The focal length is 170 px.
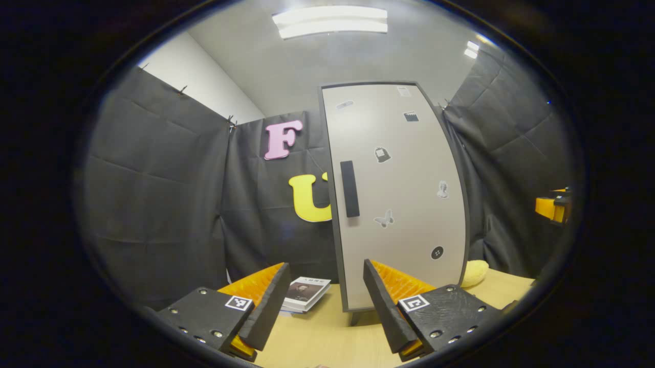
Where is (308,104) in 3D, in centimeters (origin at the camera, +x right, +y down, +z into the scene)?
(-29.0, -160.4, 249.4)

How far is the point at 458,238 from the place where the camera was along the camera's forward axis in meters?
0.328

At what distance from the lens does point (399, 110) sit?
1.400 feet

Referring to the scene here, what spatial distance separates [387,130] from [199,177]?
1097 millimetres

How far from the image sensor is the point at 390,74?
168.9cm

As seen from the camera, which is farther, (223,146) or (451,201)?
(223,146)

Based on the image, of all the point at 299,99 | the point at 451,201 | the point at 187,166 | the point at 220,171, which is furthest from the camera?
the point at 299,99

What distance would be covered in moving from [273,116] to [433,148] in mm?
1245

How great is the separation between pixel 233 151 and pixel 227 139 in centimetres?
16.6

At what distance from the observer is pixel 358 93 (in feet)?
1.552

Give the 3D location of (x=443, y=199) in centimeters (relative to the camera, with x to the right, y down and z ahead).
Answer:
(31.9, 4.2, 35.7)

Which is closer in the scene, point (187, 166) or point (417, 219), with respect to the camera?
point (417, 219)

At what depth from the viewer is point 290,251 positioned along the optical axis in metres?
0.897

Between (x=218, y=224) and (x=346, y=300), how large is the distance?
3.228ft

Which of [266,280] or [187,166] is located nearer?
[266,280]

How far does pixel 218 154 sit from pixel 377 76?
90.94 inches

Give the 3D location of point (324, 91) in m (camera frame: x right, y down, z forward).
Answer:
(-0.005, -0.392, 0.505)

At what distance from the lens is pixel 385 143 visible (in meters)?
0.411

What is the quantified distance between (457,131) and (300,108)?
250.3 cm

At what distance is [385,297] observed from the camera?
7.7 centimetres

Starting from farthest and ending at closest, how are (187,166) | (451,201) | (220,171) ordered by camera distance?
(220,171), (187,166), (451,201)

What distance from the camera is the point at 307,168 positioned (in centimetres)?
103.4

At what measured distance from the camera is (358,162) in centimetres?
41.3
